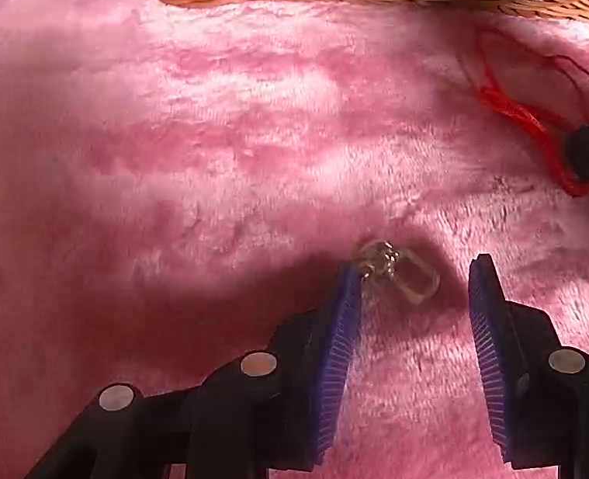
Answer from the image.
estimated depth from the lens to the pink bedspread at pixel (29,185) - 12.8 centimetres
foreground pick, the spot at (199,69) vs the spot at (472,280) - the spot at (472,280)
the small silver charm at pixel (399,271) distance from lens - 12.8 centimetres
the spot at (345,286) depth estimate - 11.1 centimetres
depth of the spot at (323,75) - 15.7 centimetres
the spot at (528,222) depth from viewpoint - 13.7 centimetres
